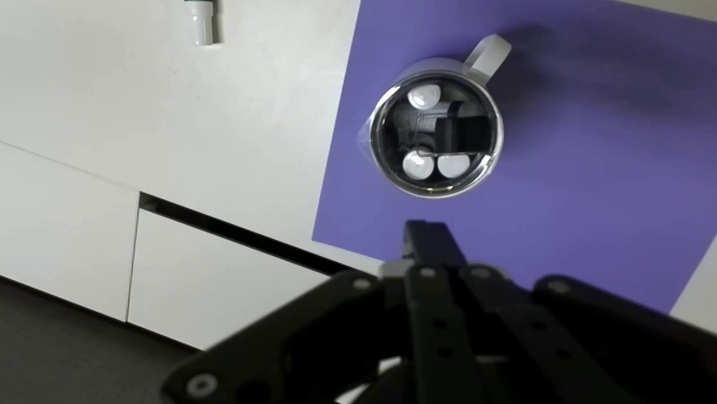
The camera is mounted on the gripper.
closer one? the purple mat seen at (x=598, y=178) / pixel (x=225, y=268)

The purple mat seen at (x=598, y=178).

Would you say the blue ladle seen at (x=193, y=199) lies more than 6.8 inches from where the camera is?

Not in the image.

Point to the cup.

(x=437, y=134)

